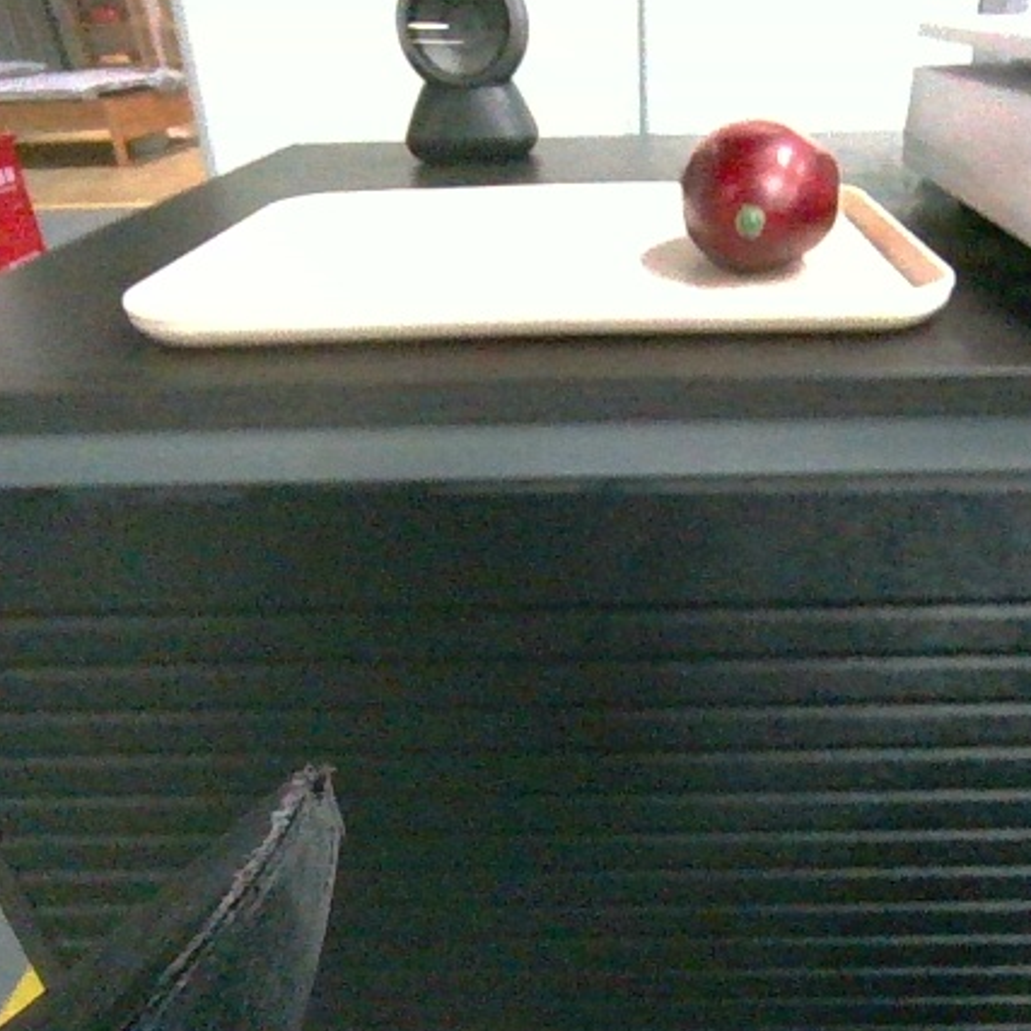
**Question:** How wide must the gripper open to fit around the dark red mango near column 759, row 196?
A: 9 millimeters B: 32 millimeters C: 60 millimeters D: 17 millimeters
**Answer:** C

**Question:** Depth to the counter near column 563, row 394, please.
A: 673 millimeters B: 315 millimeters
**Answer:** B

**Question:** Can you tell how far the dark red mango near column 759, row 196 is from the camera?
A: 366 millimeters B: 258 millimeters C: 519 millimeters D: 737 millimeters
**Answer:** A

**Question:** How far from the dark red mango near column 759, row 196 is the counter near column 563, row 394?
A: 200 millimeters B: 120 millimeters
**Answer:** B

